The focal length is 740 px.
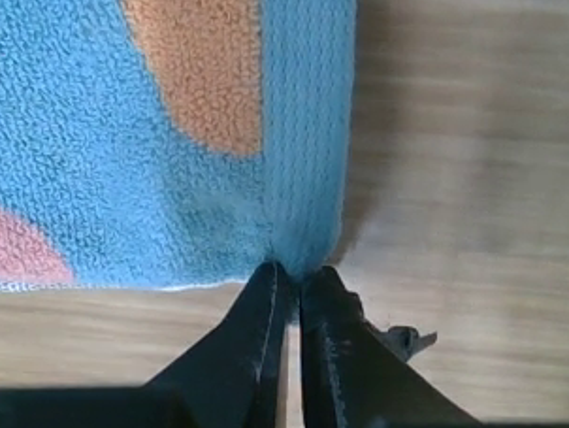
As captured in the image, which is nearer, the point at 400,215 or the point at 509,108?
the point at 509,108

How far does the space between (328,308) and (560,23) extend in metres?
0.056

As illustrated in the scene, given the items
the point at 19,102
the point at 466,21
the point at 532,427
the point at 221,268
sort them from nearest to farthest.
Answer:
the point at 532,427 → the point at 466,21 → the point at 19,102 → the point at 221,268

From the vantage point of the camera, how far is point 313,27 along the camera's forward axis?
4.44 inches

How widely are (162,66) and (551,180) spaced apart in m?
0.071

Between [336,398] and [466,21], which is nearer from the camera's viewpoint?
[336,398]

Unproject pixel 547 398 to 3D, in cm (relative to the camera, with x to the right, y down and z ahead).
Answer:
(6.3, 4.4, 17.6)

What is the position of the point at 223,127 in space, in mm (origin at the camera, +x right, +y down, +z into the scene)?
(-11, -15, 130)

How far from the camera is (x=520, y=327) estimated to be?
159 millimetres

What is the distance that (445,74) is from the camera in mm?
119

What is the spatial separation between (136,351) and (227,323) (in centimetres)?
8.1

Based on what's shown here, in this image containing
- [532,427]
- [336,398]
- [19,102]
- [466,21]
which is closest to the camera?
[532,427]

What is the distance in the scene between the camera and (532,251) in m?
0.143

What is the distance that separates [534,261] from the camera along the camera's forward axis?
5.70 inches

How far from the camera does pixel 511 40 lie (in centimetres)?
11.3

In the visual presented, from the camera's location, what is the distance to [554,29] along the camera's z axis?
11.1 cm

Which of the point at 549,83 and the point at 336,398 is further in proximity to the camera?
the point at 549,83

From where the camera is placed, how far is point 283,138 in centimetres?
12.8

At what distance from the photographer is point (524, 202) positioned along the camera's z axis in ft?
0.443

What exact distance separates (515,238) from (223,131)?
0.196 ft

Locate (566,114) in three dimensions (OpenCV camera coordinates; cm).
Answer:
(4.7, -1.7, 12.1)

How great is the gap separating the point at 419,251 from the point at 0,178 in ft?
0.273

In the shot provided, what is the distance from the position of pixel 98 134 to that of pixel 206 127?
0.067ft
